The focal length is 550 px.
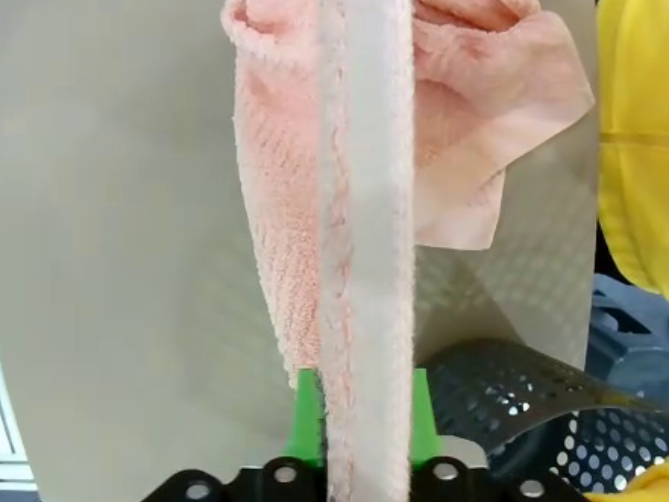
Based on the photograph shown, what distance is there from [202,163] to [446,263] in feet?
0.78

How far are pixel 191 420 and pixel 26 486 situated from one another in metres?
0.35

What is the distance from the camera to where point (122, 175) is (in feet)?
1.43

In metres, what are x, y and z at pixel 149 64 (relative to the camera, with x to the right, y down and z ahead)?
(-0.154, -0.155, 0.423)

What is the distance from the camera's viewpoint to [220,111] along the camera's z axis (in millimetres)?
441

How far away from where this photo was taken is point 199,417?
0.49 metres

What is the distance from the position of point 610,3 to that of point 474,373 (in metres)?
0.41

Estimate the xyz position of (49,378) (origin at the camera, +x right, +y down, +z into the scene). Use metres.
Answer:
(-0.268, 0.118, 0.459)

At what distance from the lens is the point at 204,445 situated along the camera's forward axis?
1.633ft

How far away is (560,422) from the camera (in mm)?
531

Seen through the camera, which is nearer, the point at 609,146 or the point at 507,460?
the point at 609,146

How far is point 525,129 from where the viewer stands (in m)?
0.45

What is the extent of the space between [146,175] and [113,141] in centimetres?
4.1

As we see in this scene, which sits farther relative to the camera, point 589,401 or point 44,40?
point 44,40

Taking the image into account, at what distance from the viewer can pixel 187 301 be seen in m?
0.47

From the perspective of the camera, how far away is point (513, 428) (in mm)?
324

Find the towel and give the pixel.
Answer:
[366,194]

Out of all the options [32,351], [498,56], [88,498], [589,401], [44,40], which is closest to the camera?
[589,401]
